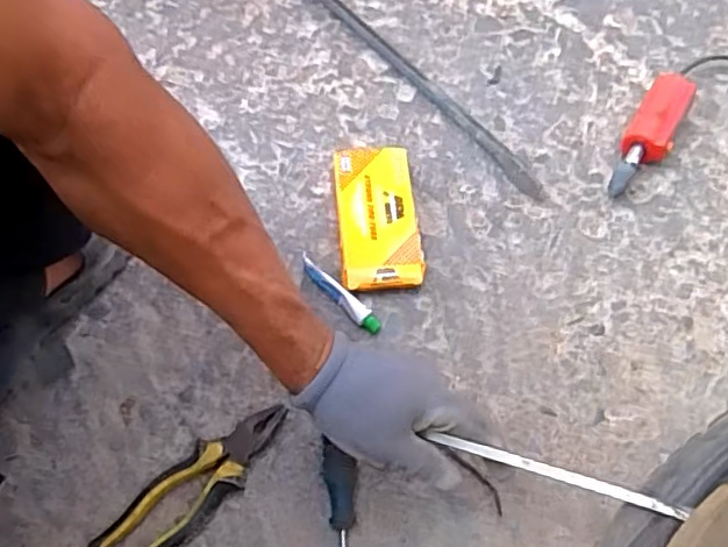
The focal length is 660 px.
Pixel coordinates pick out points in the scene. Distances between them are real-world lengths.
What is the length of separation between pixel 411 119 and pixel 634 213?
0.830 feet

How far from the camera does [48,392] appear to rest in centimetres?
60.3

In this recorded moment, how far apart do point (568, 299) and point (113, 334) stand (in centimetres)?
43.0

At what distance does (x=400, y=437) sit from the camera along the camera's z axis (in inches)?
17.15

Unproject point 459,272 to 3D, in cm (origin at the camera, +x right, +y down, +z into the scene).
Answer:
(9.4, 0.3, 64.5)

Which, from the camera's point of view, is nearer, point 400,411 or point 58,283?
point 400,411

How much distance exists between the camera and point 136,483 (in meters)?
0.56

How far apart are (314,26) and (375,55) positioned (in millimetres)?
84

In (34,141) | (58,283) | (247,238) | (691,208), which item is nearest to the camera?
(34,141)

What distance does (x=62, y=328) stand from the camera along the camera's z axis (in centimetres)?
63.2

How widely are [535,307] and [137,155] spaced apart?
1.289 ft

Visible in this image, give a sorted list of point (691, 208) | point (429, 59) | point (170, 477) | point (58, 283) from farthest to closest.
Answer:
point (429, 59) > point (691, 208) > point (58, 283) > point (170, 477)

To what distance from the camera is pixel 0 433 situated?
58.6cm

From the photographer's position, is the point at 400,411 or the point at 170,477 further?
the point at 170,477

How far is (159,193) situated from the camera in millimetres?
379

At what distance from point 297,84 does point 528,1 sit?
29.2 centimetres

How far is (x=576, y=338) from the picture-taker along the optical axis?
1.999ft

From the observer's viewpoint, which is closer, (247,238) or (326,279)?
(247,238)

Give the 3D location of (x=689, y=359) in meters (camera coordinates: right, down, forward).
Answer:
(0.301, 0.081, 0.596)

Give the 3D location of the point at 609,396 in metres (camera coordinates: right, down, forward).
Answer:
(0.222, 0.112, 0.579)

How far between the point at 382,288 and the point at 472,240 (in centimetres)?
10.9

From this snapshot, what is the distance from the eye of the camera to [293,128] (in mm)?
740

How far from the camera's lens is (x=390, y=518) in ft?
1.75
